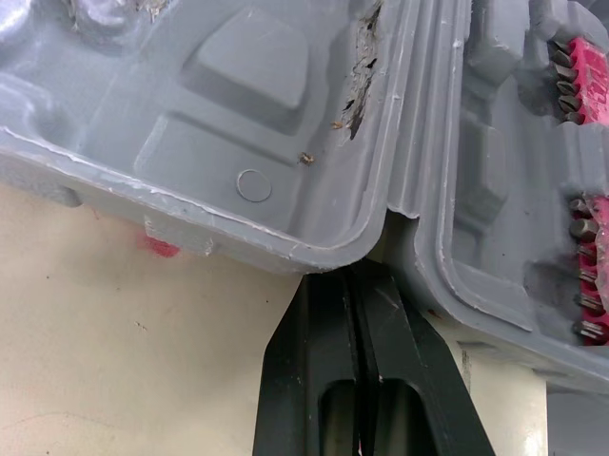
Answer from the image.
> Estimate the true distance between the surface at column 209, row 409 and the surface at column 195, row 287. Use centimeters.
approximately 2.7 cm
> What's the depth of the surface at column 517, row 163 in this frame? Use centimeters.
approximately 11.2 cm
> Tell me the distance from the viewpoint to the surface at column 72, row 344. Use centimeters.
approximately 7.8 cm
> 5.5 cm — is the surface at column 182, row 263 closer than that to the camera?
no
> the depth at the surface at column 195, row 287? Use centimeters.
approximately 8.8 cm
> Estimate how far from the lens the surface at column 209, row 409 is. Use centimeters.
approximately 8.2 cm
